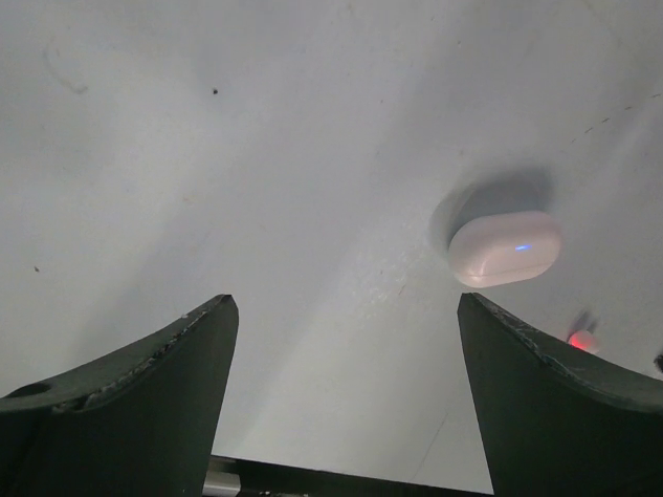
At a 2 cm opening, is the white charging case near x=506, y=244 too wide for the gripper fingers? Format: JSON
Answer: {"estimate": true}
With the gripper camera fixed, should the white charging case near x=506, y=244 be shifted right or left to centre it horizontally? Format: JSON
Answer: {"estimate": "left"}
